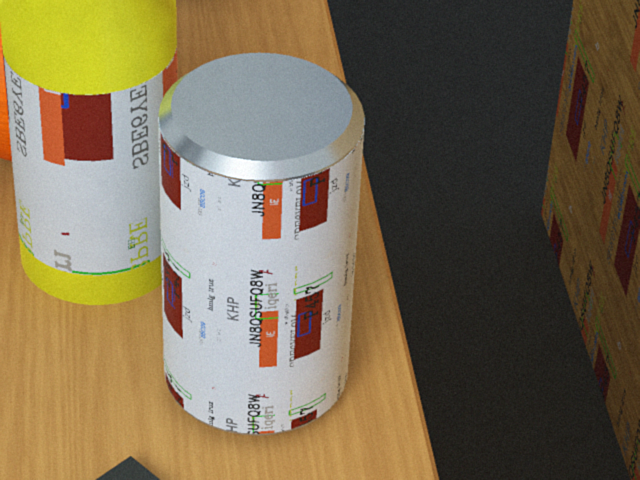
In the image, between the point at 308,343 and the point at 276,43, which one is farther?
the point at 276,43

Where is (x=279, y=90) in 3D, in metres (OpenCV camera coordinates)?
(-0.013, -0.048, 0.601)

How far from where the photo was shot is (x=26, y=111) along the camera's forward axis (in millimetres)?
651

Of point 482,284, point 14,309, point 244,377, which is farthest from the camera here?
point 482,284

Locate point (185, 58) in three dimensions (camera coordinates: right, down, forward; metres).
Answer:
(-0.059, -0.080, 0.823)

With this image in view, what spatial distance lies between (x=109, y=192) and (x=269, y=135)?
4.05 inches

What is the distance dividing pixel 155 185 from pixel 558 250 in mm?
1173

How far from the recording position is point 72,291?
27.43 inches

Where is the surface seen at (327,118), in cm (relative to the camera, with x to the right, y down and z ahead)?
(0.2, -3.9, 59.1)

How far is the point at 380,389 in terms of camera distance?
0.672 metres

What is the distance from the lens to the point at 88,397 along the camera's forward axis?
26.11 inches

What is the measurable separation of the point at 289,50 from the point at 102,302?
183 mm

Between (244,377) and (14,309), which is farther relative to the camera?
(14,309)

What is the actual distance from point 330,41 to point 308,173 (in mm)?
270

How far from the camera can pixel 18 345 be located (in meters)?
0.682

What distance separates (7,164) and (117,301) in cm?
9.6

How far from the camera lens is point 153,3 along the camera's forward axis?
636mm

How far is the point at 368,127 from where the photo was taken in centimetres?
197.2

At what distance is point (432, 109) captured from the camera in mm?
2000

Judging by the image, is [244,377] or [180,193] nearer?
[180,193]

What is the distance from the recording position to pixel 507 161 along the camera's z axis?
193.7 cm

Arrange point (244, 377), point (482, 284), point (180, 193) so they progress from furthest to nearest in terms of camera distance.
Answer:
point (482, 284), point (244, 377), point (180, 193)
